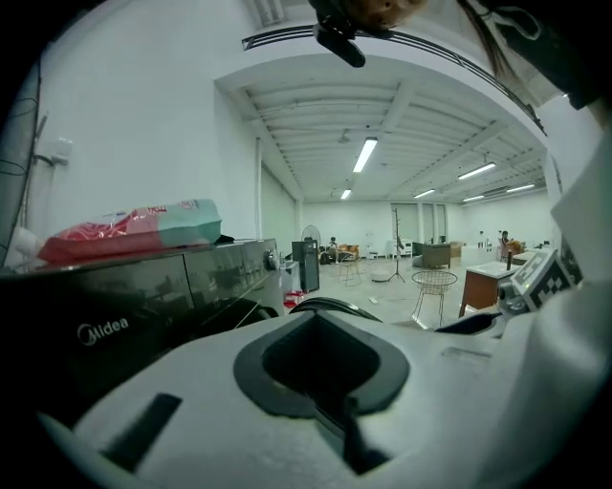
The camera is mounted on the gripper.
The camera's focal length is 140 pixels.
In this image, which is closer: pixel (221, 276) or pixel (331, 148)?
Pixel (221, 276).
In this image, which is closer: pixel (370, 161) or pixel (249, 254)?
Pixel (249, 254).
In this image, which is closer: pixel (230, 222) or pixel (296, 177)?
Pixel (230, 222).
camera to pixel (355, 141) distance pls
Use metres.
2.26 meters.
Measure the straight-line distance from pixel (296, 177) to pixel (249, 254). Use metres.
4.08 meters.
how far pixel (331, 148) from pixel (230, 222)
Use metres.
2.36 meters.
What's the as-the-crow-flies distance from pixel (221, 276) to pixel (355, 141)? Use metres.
2.97 meters.
